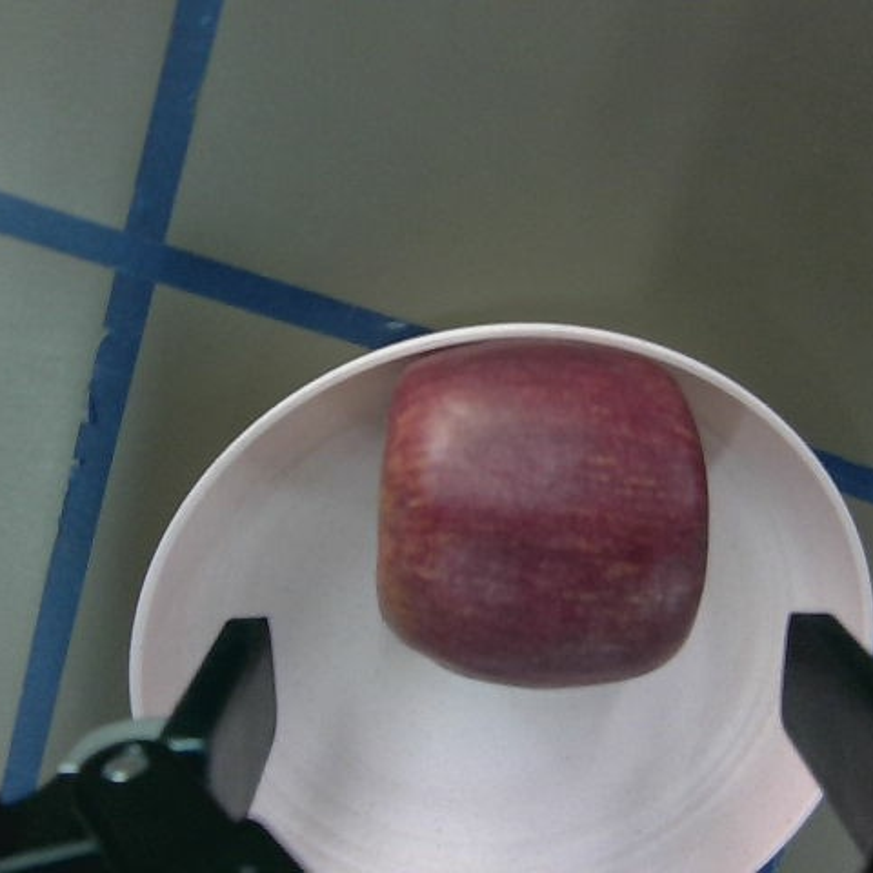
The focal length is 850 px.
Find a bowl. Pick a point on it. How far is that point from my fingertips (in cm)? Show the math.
Where the fingertips would meet: at (525, 640), depth ≈ 15.9 cm
Bowl: at (410, 764), depth ≈ 25.7 cm
Forward = object depth - fingertip depth = 25.7 - 15.9 = 9.8 cm
Right of the fingertips ≈ -2.8 cm
Down from the fingertips ≈ 6.1 cm
Straight-line distance = √(forward² + right² + down²) = √(9.8² + (-2.8)² + 6.1²) = 11.9 cm
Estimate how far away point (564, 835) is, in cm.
26.7
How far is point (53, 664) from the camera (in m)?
0.24
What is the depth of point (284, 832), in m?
0.25
